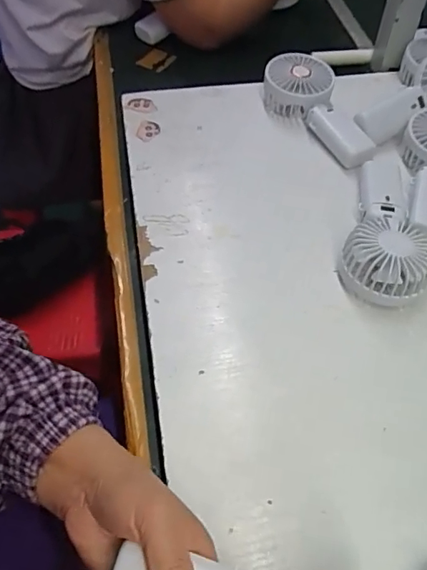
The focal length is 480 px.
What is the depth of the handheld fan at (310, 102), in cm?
59.2
